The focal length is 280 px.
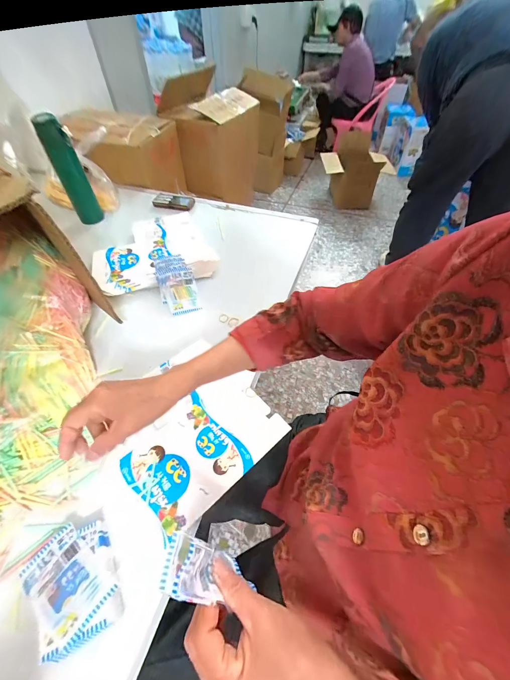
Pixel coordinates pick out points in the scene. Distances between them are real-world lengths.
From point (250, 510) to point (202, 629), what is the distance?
26.5cm

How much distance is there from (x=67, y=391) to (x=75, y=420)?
208 mm

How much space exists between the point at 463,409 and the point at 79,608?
0.43 meters

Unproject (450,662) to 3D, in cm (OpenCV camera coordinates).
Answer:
(12.6, 20.7, 18.0)

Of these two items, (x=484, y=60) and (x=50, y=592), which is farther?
(x=484, y=60)

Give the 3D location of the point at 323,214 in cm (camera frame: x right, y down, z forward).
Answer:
(59.9, -110.7, 246.7)

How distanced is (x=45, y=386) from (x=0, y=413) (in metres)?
0.07

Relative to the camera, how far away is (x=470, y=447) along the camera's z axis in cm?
20.1

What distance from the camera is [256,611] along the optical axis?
232mm

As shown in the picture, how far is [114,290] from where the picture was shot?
62.2 cm

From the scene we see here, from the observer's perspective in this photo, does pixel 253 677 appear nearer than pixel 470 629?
No

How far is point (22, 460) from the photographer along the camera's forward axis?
1.342 ft

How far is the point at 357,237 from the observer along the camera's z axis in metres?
2.09

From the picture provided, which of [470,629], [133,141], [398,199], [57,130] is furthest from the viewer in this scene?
[398,199]

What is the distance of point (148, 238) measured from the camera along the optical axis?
0.74 metres

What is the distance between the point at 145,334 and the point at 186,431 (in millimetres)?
211

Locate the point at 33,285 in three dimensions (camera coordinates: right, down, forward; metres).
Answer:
(-0.373, -0.092, 0.473)

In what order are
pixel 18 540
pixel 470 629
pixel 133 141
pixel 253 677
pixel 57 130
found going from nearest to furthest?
pixel 470 629
pixel 253 677
pixel 18 540
pixel 57 130
pixel 133 141

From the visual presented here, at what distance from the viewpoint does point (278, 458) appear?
47.4 cm

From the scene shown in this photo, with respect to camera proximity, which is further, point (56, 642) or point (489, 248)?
point (56, 642)

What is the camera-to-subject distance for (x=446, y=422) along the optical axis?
0.717 ft

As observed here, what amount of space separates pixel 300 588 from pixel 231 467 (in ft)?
0.63

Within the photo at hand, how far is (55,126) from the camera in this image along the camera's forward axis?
2.164 feet
